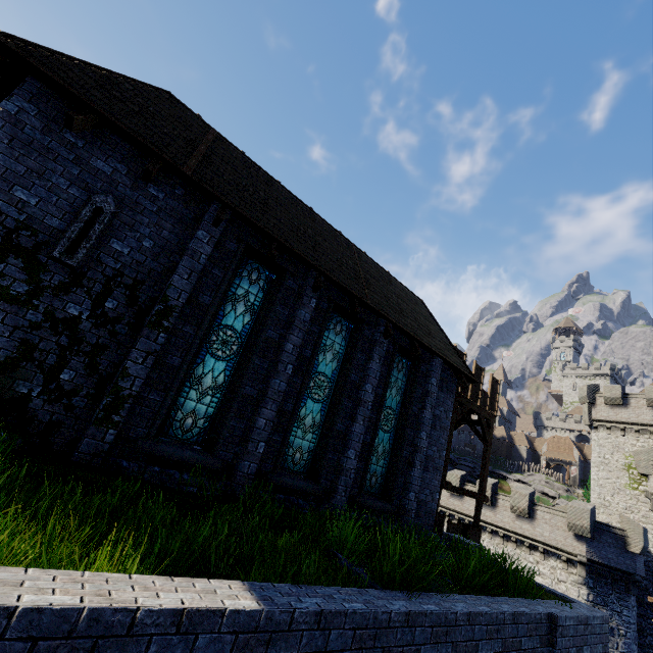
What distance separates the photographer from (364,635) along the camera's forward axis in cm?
372

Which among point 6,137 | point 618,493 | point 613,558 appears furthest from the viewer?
point 618,493

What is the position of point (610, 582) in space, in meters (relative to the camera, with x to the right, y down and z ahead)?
(19.70, 17.72, 22.64)

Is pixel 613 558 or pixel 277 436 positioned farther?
pixel 613 558

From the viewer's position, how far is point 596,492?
2989 cm

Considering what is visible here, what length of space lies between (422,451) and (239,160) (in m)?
11.0

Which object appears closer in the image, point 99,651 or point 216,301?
point 99,651

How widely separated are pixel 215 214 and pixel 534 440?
284 ft

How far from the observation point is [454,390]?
525 inches

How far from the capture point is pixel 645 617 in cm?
2369

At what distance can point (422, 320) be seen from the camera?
13.2 m

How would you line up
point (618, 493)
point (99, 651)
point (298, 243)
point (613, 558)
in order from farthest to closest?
point (618, 493) → point (613, 558) → point (298, 243) → point (99, 651)

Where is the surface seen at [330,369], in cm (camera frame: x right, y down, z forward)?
(11, 128, 962)

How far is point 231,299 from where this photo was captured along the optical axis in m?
8.02

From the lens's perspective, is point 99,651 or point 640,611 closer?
point 99,651

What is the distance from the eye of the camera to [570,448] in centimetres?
6444

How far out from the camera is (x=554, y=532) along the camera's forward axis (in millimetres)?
24703

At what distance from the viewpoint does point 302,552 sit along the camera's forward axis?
5.50 meters

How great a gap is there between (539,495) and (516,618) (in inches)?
2655

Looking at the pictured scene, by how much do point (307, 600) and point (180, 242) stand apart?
22.8 ft

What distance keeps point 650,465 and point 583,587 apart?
11.6 m

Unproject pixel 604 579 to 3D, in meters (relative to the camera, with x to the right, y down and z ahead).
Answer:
(19.36, 17.58, 22.73)

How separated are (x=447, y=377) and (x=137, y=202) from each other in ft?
38.7
